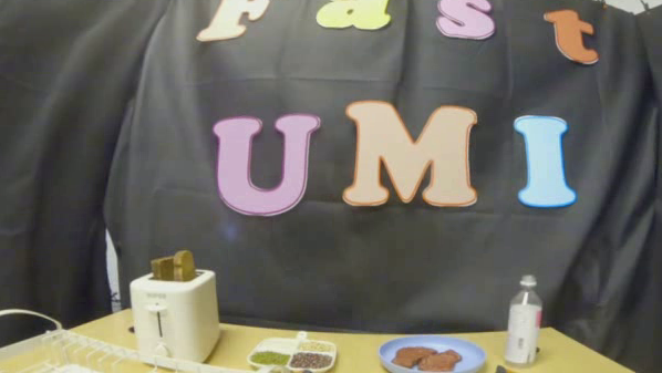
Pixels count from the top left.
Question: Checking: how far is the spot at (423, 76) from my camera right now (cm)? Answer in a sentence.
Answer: It's about 100.9 cm away.

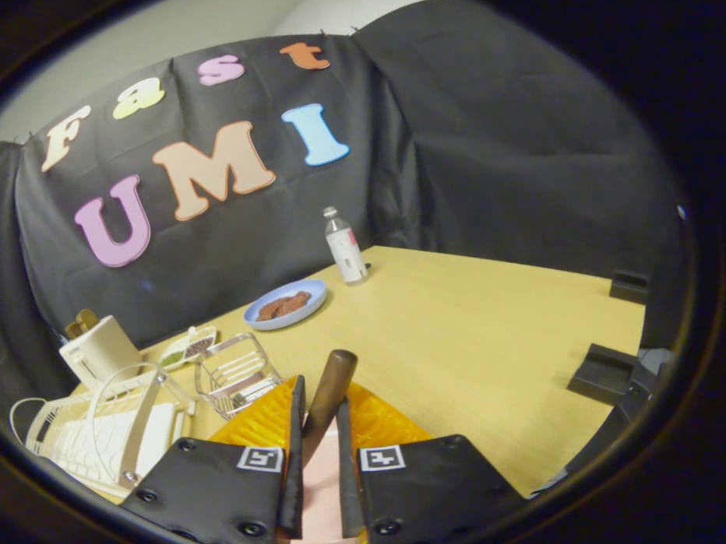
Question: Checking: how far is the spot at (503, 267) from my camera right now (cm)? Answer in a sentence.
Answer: It's about 44.7 cm away.

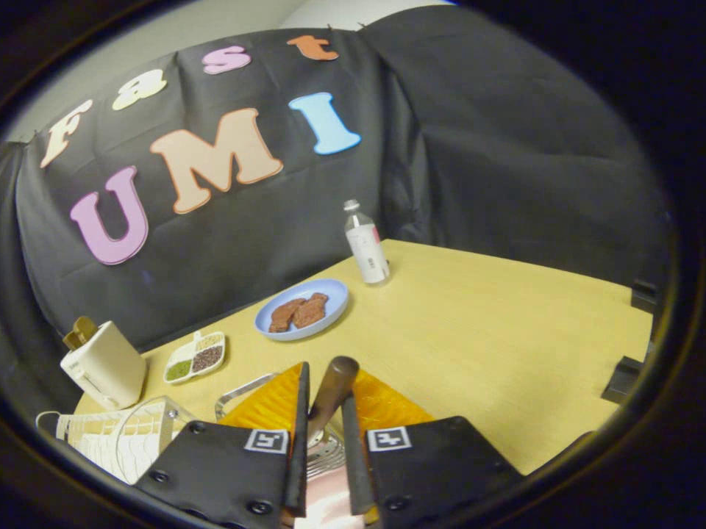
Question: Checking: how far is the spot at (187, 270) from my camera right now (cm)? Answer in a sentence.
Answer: It's about 62.6 cm away.

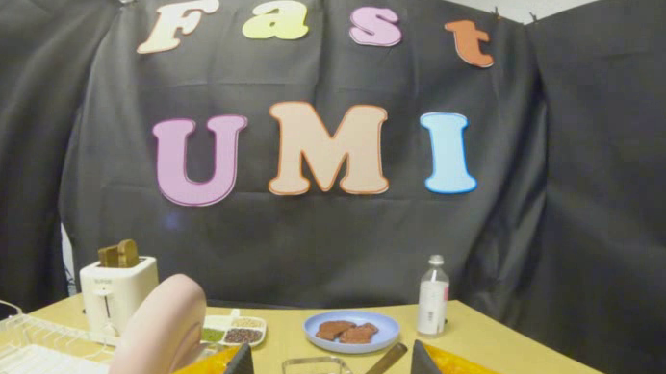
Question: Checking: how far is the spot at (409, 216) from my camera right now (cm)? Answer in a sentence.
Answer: It's about 99.3 cm away.

